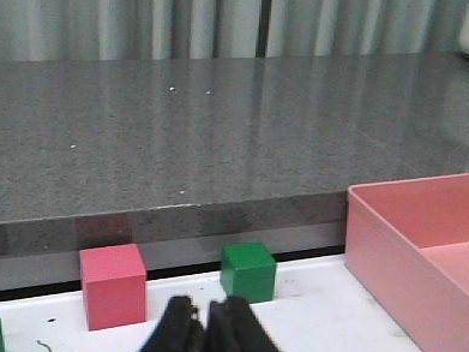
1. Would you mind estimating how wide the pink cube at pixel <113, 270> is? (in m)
0.060 m.
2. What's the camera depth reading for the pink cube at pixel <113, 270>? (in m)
0.584 m.
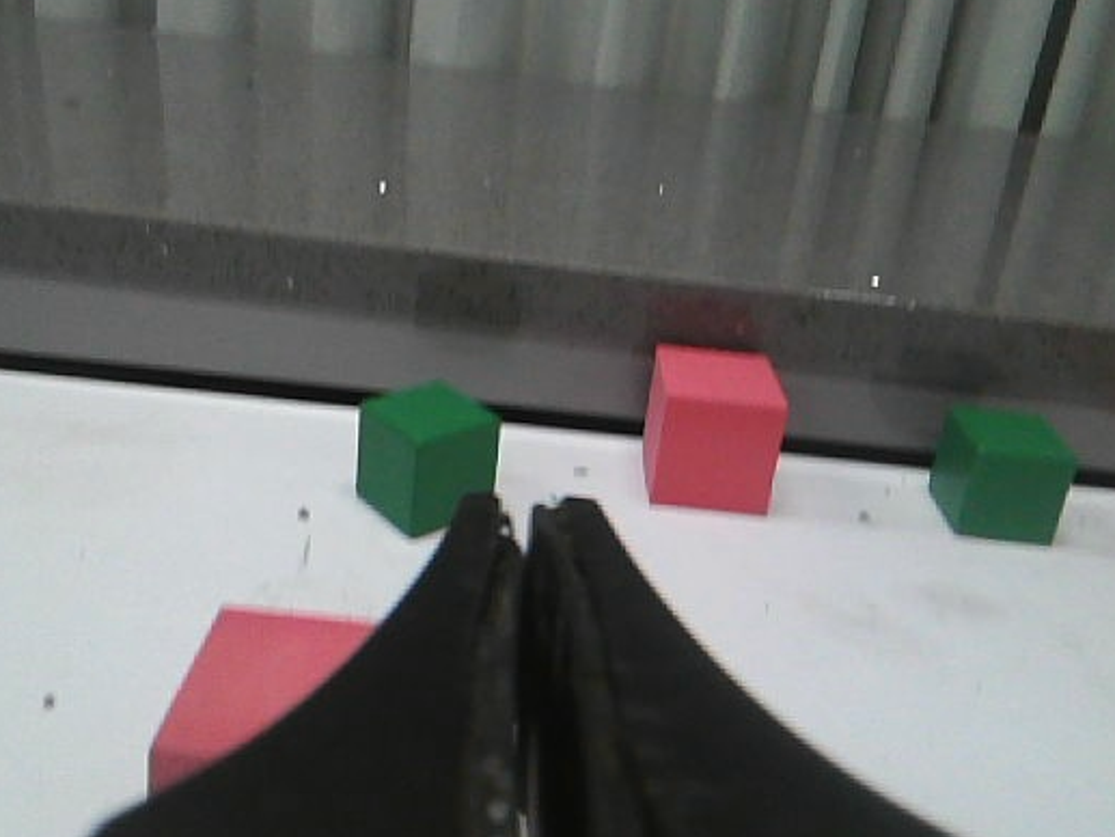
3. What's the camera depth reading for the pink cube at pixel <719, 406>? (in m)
0.506 m.
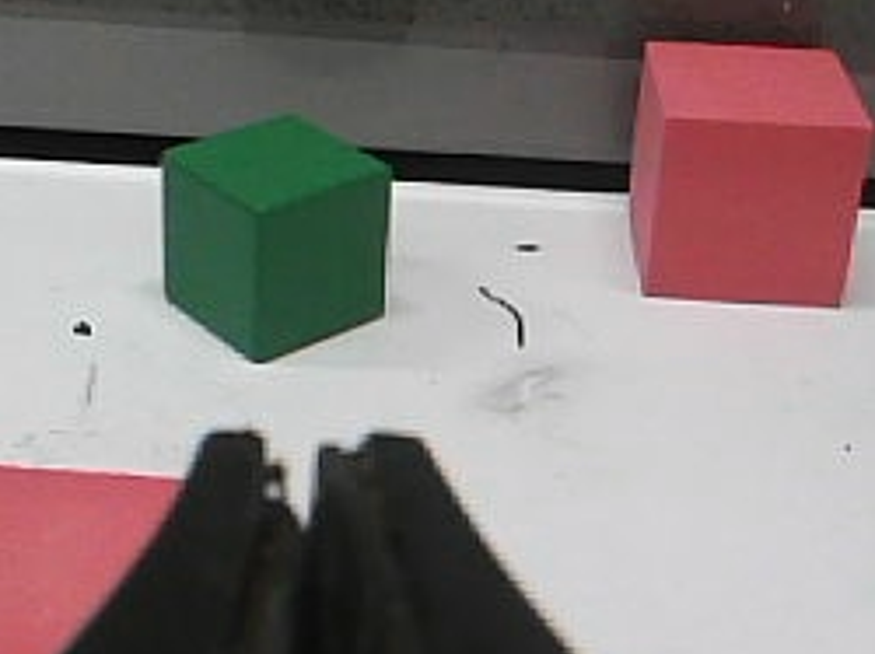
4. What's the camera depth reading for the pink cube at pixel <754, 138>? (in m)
0.493 m.
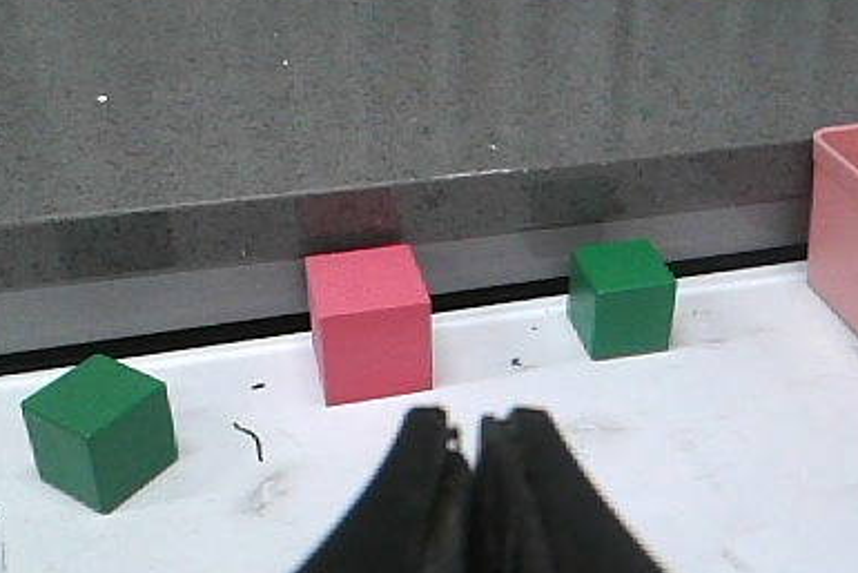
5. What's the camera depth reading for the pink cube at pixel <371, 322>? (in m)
0.571 m.
